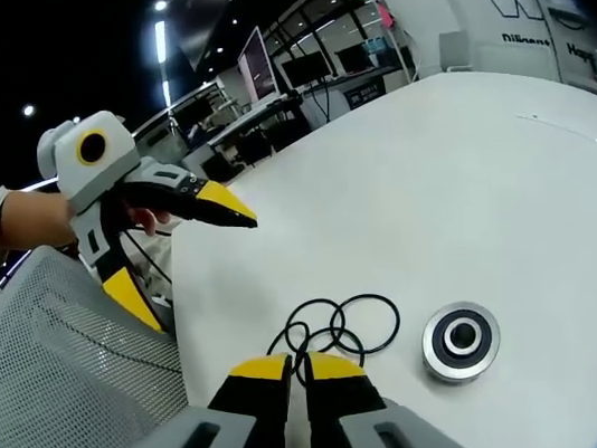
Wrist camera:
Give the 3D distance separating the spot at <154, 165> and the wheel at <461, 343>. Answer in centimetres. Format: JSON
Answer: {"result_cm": 25.1}
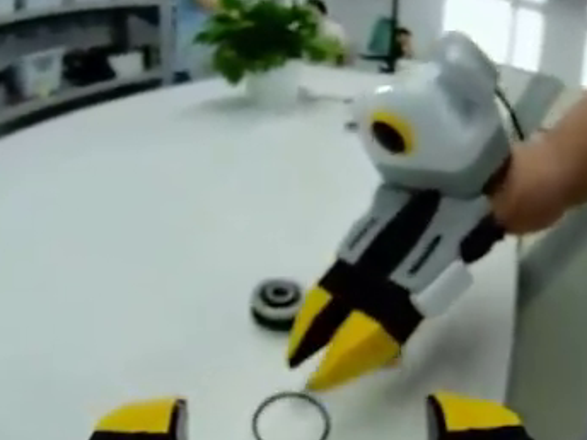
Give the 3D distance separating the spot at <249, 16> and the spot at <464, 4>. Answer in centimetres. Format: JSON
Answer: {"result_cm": 484.5}
